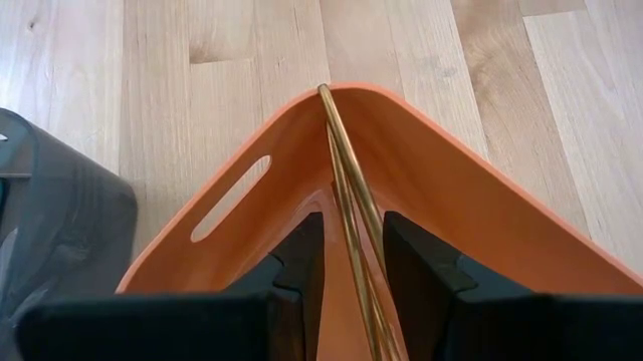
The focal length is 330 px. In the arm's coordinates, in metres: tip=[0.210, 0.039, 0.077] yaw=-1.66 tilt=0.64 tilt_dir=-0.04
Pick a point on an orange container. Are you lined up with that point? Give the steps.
Orange container: at (434, 184)
Spot straight below the gripper: (344, 252)
Offset right in the picture ≈ 0.041 m
Offset up in the picture ≈ 0.028 m
Picture right, in the arm's axes = (cos(yaw), sin(yaw)) = (cos(-1.66), sin(-1.66)) = (-0.089, -0.996)
Picture up, in the arm's axes = (-sin(yaw), cos(yaw)) = (0.996, -0.089)
Move = offset right × picture right + offset up × picture up = 0.041 × (-0.089, -0.996) + 0.028 × (0.996, -0.089) = (0.024, -0.043) m
Goal = tip + move = (0.210, 0.039) + (0.024, -0.043) = (0.234, -0.004) m
Length of the move = √(0.024² + (-0.043)²) = 0.049 m
Lined up (within 0.02 m)? 0.049 ≥ 0.02, so no
